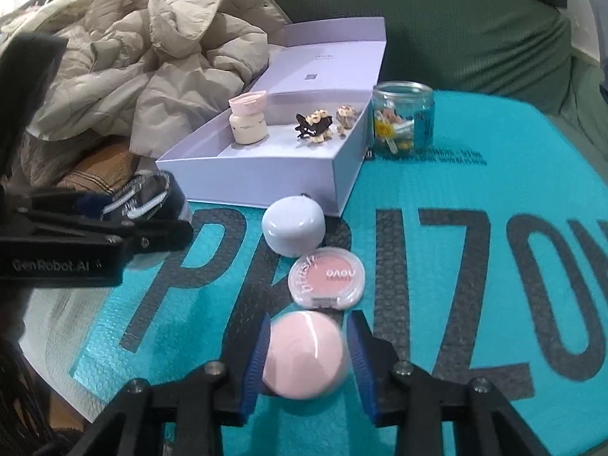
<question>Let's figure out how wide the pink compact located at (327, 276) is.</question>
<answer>5.5 centimeters.</answer>
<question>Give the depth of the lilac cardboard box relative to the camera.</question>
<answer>38.6 centimeters.</answer>
